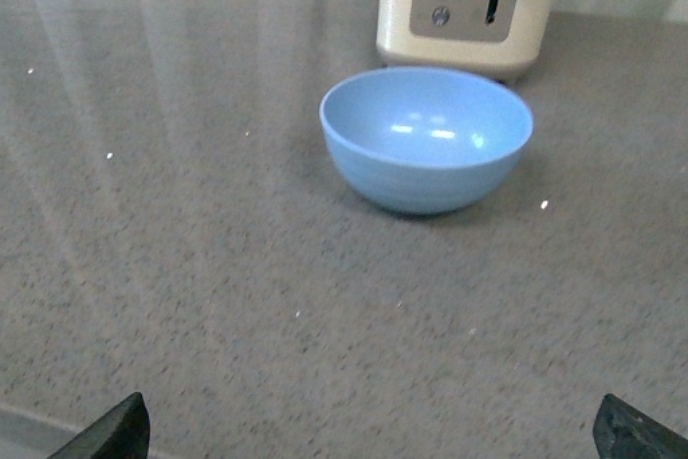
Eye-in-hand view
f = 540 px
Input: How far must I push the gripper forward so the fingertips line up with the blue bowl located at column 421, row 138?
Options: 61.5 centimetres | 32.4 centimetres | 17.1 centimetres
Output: 32.4 centimetres
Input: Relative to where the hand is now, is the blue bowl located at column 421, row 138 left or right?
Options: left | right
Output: right
